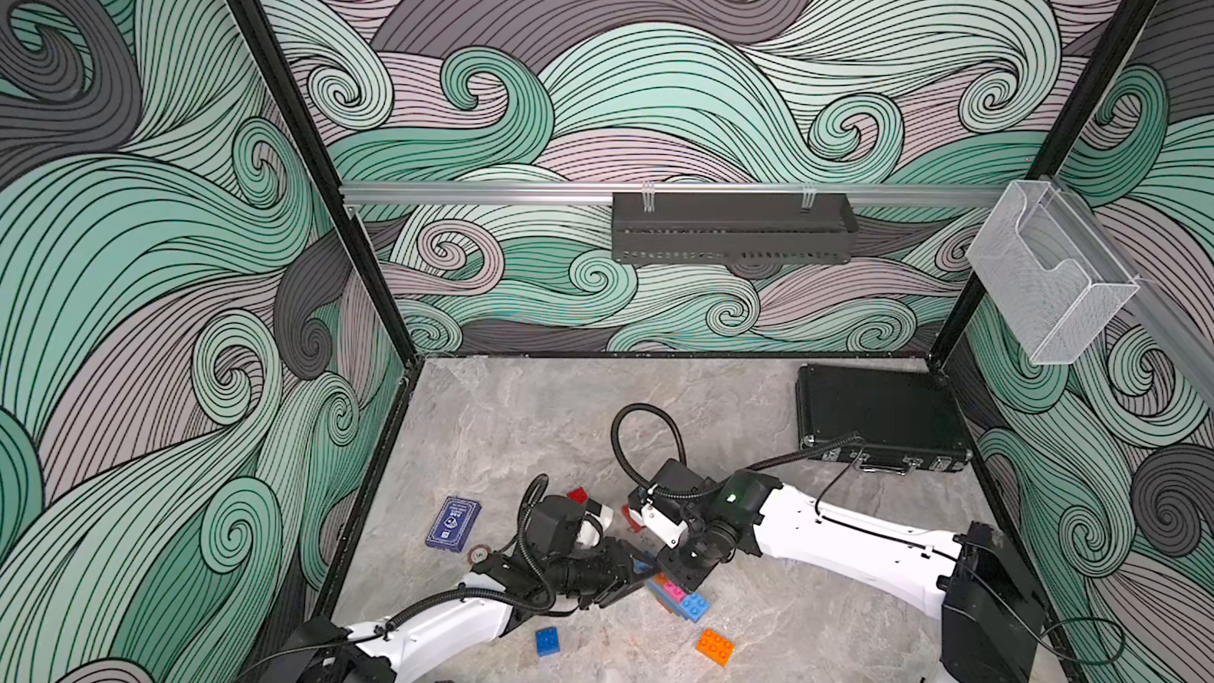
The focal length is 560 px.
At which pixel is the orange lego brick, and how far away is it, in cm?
(711, 644), 82.8 cm
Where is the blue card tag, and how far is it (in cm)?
(451, 529), 94.5 cm
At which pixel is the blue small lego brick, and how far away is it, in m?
(548, 643), 0.835 m
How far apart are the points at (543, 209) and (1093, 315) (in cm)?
87.6
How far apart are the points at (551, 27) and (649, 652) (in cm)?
92.2
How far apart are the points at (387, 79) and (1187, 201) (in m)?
1.112
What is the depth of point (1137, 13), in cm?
75.8
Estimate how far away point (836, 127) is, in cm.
90.3
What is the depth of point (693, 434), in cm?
110.2
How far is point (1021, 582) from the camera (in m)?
0.469
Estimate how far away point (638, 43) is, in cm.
81.9
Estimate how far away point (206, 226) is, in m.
0.713
